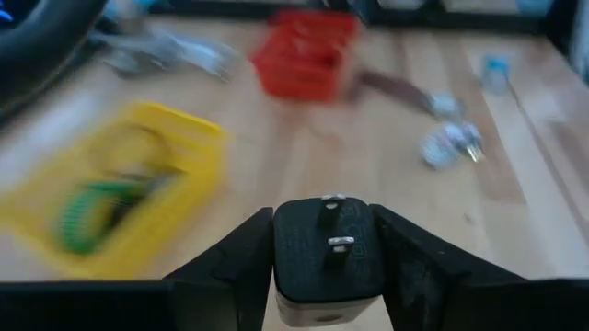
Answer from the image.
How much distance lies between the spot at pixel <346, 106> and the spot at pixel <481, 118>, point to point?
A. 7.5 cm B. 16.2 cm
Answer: B.
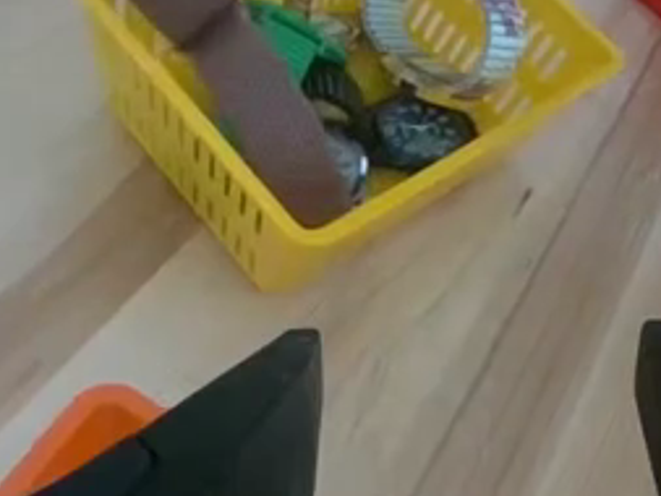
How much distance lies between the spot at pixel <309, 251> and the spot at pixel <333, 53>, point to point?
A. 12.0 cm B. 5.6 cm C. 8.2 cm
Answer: C.
